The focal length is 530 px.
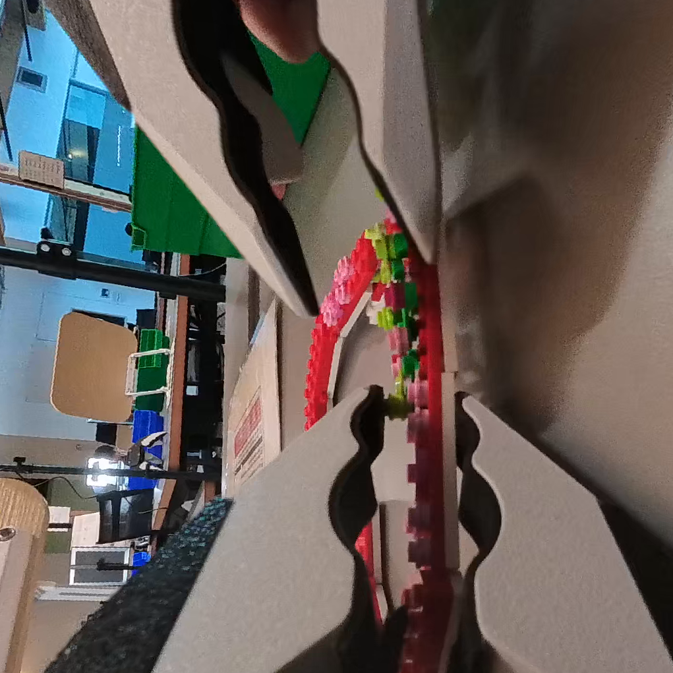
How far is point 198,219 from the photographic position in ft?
1.52

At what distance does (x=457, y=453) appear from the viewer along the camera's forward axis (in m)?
0.12

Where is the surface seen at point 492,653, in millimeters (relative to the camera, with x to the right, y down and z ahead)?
(20, 41, 60)

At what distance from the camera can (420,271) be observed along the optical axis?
145mm

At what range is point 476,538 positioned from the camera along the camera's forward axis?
97mm

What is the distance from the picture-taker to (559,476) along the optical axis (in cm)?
9.2

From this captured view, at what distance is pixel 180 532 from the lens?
0.284 feet

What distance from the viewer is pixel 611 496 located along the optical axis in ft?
0.32

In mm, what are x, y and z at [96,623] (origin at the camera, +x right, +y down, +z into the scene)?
(-32, 40, 71)

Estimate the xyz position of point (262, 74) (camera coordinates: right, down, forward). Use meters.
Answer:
(-0.020, -0.074, 0.187)

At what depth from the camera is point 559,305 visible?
0.13 metres

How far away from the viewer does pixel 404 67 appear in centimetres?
12.6
